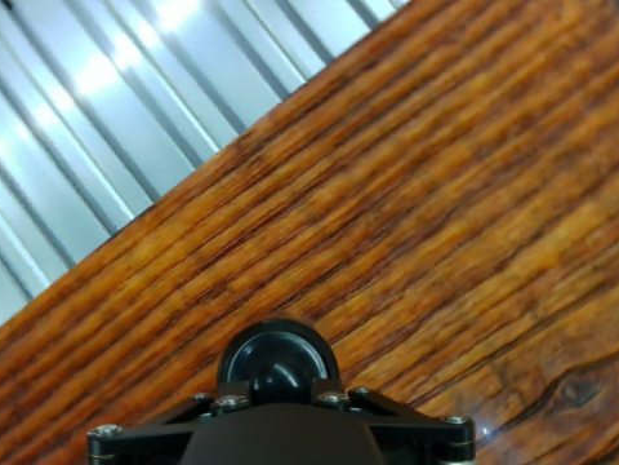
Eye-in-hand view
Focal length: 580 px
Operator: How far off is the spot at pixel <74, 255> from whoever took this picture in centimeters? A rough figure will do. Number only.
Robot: 43
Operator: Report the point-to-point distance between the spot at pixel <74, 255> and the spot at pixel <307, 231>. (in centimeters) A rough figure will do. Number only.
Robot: 18
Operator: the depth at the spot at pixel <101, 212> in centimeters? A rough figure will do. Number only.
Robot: 43
